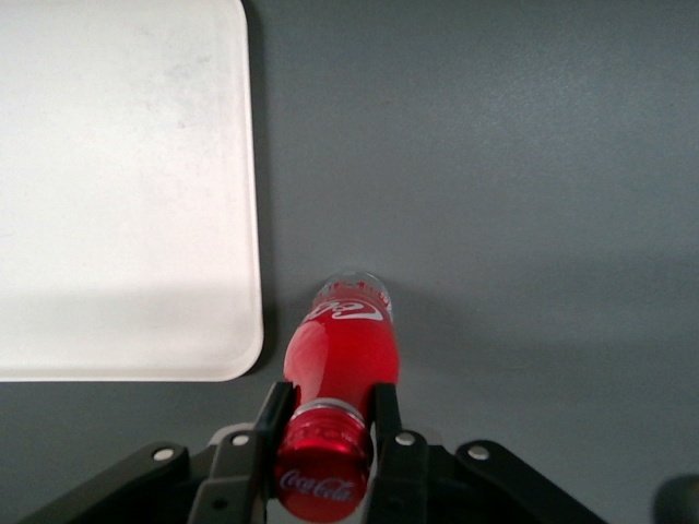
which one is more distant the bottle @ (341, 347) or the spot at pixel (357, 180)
the spot at pixel (357, 180)
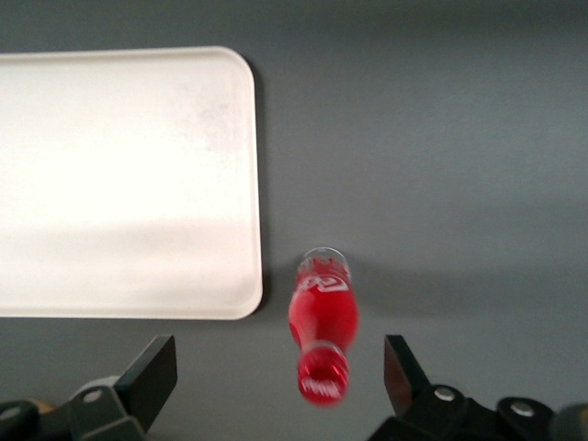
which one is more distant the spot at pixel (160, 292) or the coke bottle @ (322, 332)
the spot at pixel (160, 292)
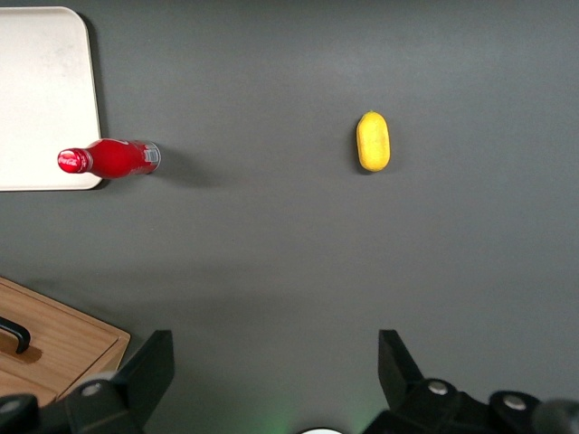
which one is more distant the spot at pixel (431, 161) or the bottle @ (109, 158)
the spot at pixel (431, 161)
